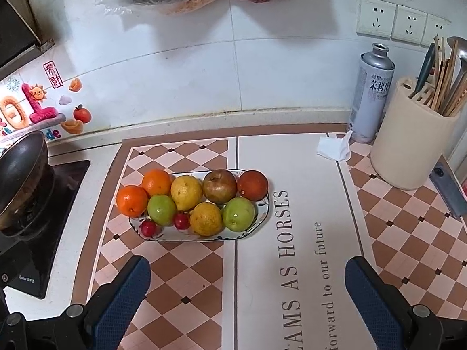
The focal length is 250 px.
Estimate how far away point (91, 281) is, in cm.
40.0
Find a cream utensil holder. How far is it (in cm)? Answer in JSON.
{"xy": [413, 137], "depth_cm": 38.0}
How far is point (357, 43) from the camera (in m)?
0.444
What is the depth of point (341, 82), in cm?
53.2
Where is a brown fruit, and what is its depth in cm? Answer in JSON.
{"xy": [220, 186], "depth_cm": 44.0}
